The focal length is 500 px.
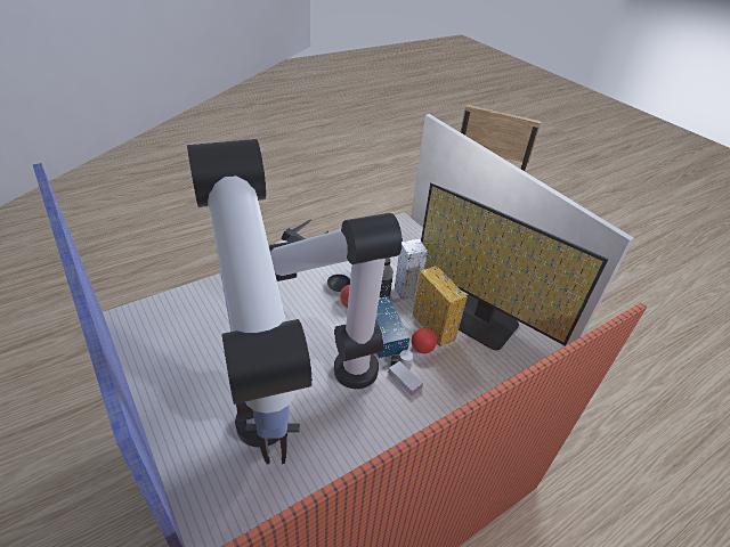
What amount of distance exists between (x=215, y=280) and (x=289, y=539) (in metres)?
1.036

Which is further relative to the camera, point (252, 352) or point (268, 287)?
point (268, 287)

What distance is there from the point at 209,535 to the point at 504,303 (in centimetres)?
103.1

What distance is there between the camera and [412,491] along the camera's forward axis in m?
1.140

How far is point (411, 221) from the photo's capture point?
2094 mm

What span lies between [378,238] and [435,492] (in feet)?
2.189

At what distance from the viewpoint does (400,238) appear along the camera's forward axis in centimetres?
109.3

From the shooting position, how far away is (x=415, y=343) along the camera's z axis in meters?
1.516

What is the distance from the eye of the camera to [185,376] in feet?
4.707

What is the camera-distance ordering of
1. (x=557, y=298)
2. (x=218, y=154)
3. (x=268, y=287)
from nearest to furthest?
1. (x=268, y=287)
2. (x=218, y=154)
3. (x=557, y=298)

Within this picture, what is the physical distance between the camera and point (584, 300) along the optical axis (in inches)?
53.93

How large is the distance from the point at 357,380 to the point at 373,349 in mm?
122

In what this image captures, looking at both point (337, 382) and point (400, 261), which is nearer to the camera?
point (337, 382)

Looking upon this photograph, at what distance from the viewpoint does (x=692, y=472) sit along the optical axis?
209.5cm

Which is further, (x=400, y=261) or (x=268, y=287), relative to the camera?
(x=400, y=261)

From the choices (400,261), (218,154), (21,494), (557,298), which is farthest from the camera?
(21,494)

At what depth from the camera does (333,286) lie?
1.755 metres

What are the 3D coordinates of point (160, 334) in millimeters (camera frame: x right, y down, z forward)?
(-639, 191, 1548)

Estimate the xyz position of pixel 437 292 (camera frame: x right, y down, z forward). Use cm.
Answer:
(21.8, 5.7, 149.3)

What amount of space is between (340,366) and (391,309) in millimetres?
265

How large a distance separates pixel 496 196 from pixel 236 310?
1.223 meters

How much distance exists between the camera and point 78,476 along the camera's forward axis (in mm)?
1928

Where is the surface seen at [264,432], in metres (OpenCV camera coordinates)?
(-0.162, 0.256, 0.797)
